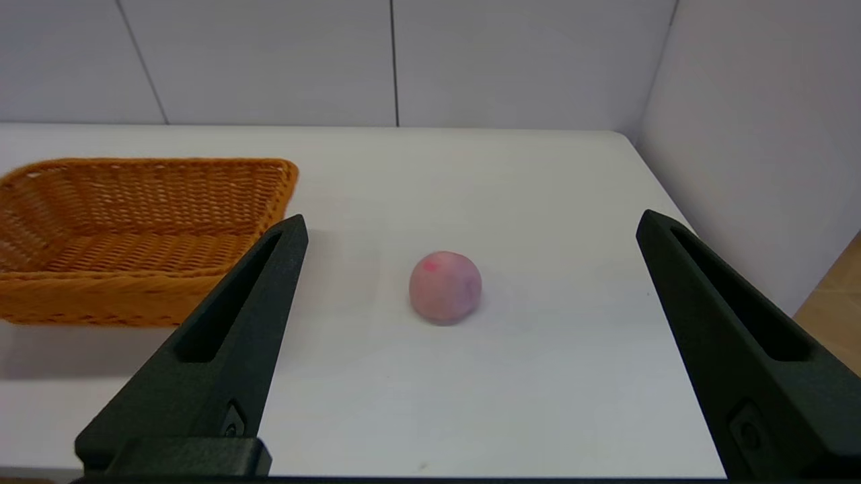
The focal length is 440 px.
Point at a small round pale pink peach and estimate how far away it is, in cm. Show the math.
Position in the image: (444, 287)
Edge pixels: (408, 288), (481, 288)
Size in the image = 481 - 408 = 73 px
Physical size: about 5.8 cm
Depth = focal length * physical size / size in the image = 440 * 5.8 / 73 = 35.0 cm
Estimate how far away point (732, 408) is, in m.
0.082
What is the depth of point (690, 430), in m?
0.276
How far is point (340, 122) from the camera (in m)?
0.688
